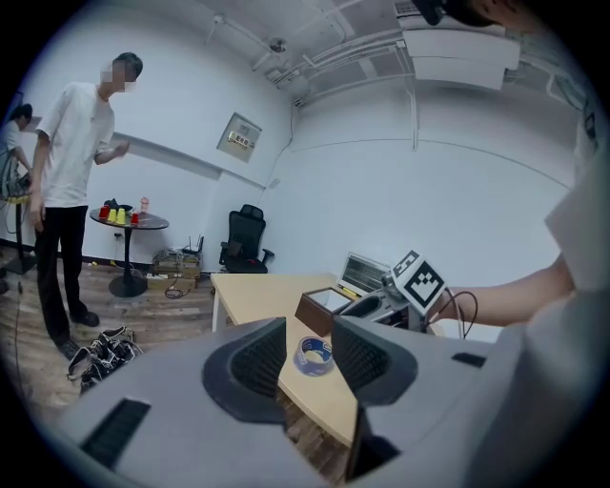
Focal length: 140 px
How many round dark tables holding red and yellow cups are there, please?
One
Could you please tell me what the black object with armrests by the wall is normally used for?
Sitting on
How far is the spot at pixel x=219, y=139 from me, looking through this camera (metres)?
roughly 1.35 meters
What distance is the spot at pixel x=177, y=273 from the camera at (metres)?
roughly 1.29 meters
Does the spot at pixel x=251, y=154 appear closer to the camera than the spot at pixel x=343, y=169 in this picture? Reply YES or NO.
NO
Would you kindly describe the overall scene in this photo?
This is a wide-angle view of an indoor room with pale walls and a wood-look floor, seen from between the jaws of a gripper. A light wooden table with several items on it is in the middle, and a small round dark table stands further back. People are visible on both sides of the room.
what is distance of the tape at x=314, y=355 to the camera
I need it in metres.
roughly 0.32 meters
